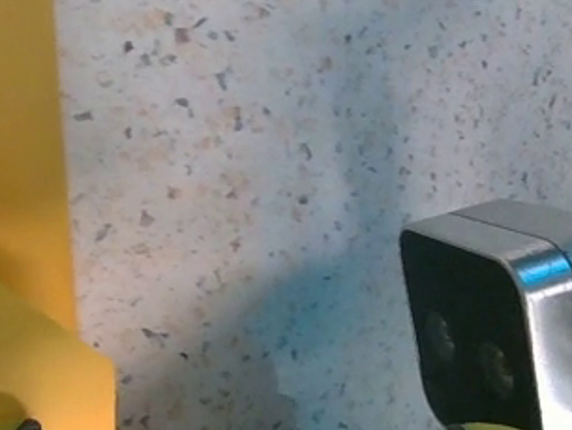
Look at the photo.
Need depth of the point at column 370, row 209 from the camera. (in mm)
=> ~180mm.
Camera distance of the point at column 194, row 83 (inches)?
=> ~5.2in.
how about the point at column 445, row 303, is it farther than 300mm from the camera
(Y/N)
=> N.
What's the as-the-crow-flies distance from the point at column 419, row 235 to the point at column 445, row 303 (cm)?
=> ~1.3cm.
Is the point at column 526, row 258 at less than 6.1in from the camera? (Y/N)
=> Y.
